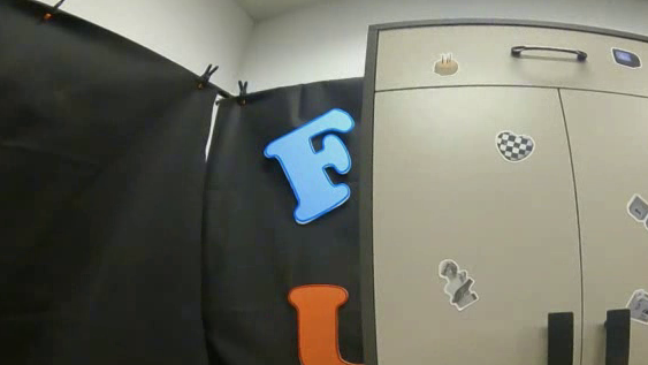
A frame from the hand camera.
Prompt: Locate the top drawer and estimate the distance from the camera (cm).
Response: (526, 58), 44.6 cm

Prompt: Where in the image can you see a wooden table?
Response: There isn't a wooden table in this view.

